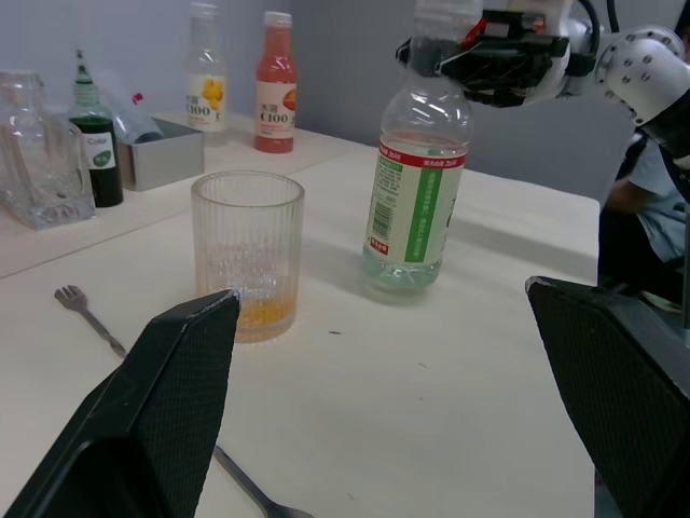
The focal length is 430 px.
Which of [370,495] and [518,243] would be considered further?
[518,243]

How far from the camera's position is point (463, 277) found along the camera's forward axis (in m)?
0.386

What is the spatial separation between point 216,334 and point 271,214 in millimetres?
164

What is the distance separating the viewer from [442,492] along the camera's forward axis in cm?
19.5

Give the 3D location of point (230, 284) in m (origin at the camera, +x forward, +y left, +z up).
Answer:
(0.258, 0.070, -0.016)

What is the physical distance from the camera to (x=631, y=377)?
0.065 meters

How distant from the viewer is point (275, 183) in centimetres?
29.1

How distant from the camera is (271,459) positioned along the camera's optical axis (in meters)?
0.203

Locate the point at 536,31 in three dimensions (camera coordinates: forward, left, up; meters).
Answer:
(0.286, -0.130, 0.154)

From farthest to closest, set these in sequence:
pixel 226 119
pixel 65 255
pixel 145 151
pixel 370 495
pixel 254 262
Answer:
1. pixel 226 119
2. pixel 145 151
3. pixel 65 255
4. pixel 254 262
5. pixel 370 495

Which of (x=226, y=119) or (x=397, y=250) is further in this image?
(x=226, y=119)

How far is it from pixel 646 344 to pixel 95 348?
280 millimetres

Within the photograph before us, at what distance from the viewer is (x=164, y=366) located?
0.064 m

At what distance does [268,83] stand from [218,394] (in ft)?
2.043

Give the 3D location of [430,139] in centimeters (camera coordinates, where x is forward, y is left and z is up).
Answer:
(28.3, -5.6, 7.9)

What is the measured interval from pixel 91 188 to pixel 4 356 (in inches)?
8.06

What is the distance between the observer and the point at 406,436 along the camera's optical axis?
222 mm

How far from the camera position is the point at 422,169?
0.948 ft

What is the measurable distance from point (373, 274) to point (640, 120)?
0.837 ft

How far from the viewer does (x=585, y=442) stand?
7.8 centimetres

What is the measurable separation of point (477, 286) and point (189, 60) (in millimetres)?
530

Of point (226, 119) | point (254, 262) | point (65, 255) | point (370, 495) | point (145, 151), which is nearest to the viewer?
point (370, 495)

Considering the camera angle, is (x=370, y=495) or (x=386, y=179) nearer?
(x=370, y=495)
